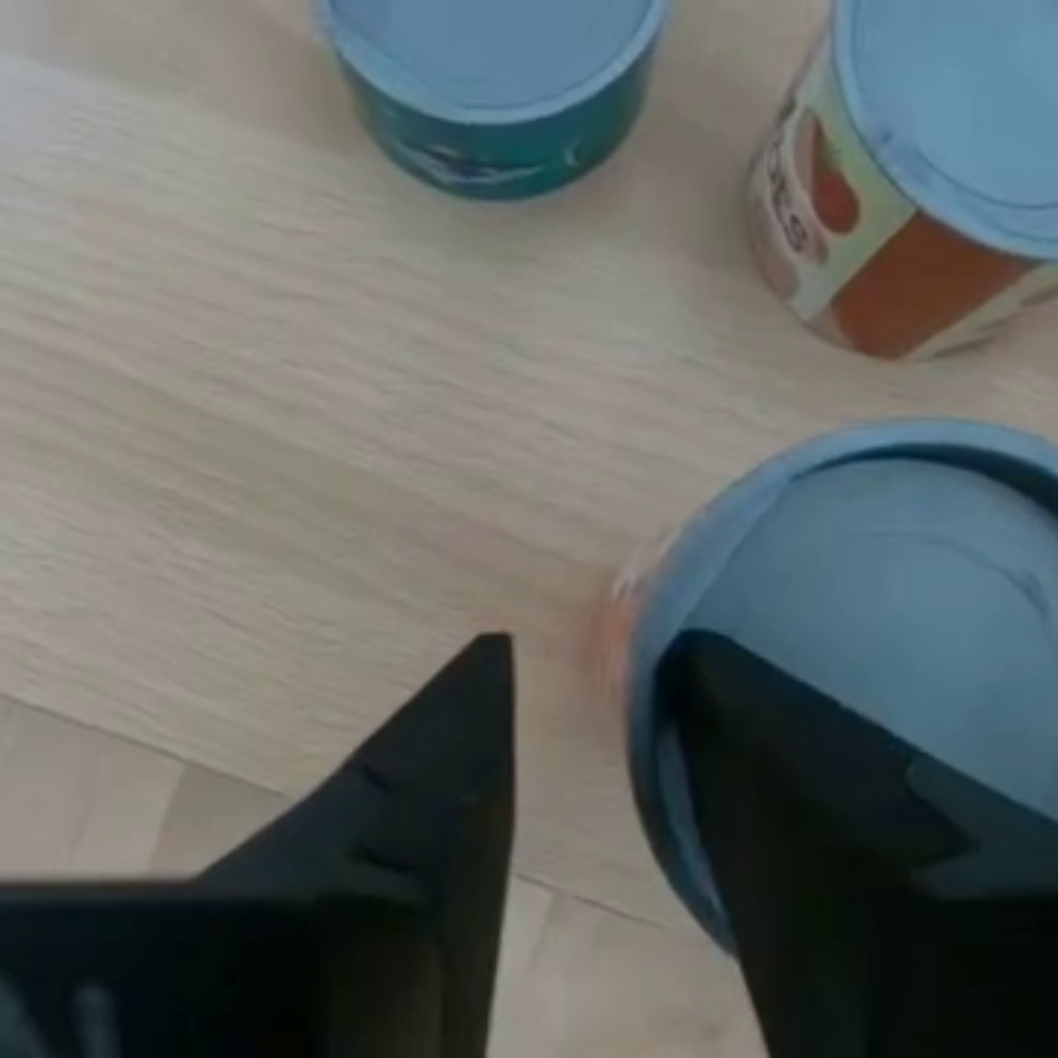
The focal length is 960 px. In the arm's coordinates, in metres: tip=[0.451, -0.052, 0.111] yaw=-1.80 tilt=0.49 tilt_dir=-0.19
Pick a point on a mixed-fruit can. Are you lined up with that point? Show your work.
Mixed-fruit can: pixel (930, 692)
Spot straight below the gripper: (609, 696)
Error right in the image ≈ 0.033 m
Error up in the image ≈ 0.000 m
Image right, in the arm's axes = (cos(yaw), sin(yaw)) = (cos(-1.80), sin(-1.80)) = (-0.227, -0.974)
Image up, in the arm's axes = (-sin(yaw), cos(yaw)) = (0.974, -0.227)
Move = error right * image right + error up * image up = 0.033 * (-0.227, -0.974) + 0.000 * (0.974, -0.227) = (-0.007, -0.032) m
Target = tip + move = (0.451, -0.052) + (-0.007, -0.032) = (0.444, -0.084) m
Length of the move = sqrt((-0.007)^2 + (-0.032)^2) = 0.033 m
Lined up (within 0.02 m)? 0.033 >= 0.02, so no
